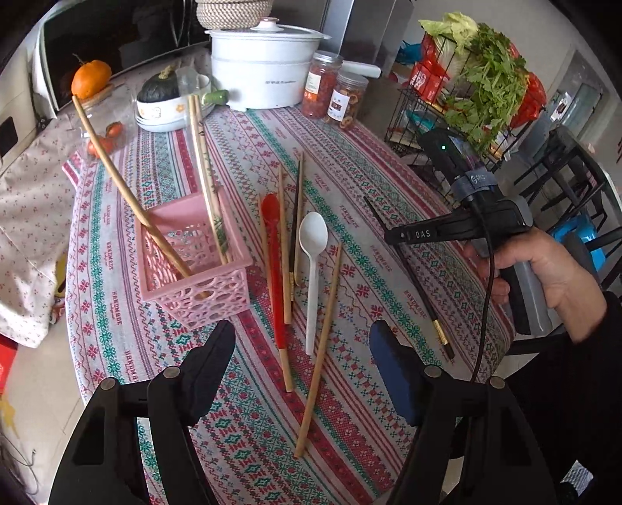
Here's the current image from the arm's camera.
Q: How far from pixel 310,152 is pixel 160,184 (inches)? Digits only.
A: 9.7
Q: If I drew a straight line from pixel 376,125 to pixel 377,381, how long would it be (inches)? Digits only.
A: 48.6
Q: Tell which is farther away: pixel 376,125 or pixel 310,152.
A: pixel 376,125
Q: Less than 20 inches from the camera: is that where pixel 374,215 is? Yes or no?
A: yes
Q: Say the depth of pixel 306,259. In inches, please. Digits only.
A: 10.7
